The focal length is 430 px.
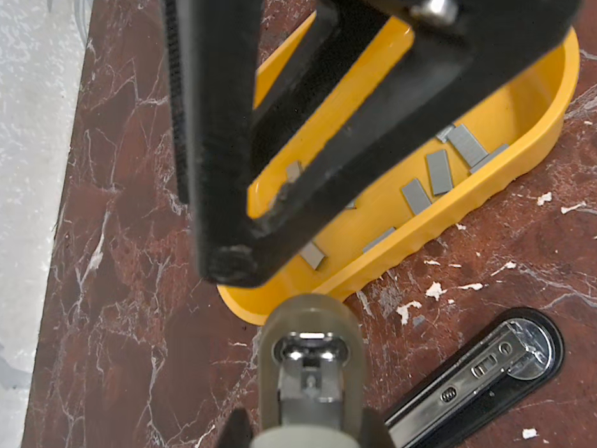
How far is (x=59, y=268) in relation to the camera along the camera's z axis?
54.4 centimetres

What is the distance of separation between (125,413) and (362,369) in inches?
15.18

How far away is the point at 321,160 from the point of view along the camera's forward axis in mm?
86

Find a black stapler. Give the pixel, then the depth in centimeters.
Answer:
(481, 377), 22.2 centimeters

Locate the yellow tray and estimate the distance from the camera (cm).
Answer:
(554,118), 19.1 cm

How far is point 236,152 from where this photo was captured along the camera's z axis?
7.5 centimetres

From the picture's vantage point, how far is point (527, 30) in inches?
2.65

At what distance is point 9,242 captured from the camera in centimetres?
56.5

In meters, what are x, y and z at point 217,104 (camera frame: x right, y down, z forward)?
(-0.013, -0.018, 0.068)

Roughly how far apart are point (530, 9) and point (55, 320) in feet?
1.886

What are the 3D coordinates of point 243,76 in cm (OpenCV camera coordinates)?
(-0.8, -2.2, 6.6)

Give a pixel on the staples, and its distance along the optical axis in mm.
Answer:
(468,146), 268 mm

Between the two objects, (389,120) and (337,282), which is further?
(337,282)

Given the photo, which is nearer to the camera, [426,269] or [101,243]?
[426,269]

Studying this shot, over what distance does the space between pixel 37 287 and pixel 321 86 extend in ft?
1.940

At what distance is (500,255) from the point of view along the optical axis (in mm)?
253

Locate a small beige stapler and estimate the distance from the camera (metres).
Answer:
(308, 358), 0.098 metres

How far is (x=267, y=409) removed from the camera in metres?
0.099

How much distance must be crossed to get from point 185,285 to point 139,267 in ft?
0.249

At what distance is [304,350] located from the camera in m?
0.098
